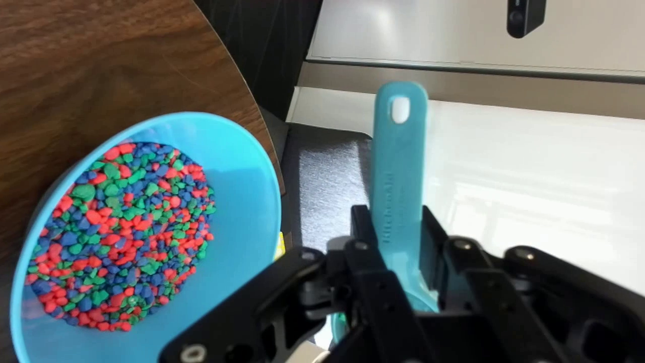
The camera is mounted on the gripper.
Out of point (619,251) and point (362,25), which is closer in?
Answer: point (619,251)
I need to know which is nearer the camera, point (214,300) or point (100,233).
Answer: point (100,233)
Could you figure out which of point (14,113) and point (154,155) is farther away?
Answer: point (154,155)
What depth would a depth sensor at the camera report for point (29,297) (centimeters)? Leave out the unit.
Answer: 19.1
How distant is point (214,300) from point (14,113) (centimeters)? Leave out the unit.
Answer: 17.4
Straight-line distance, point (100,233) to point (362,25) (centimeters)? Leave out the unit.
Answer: 186.2
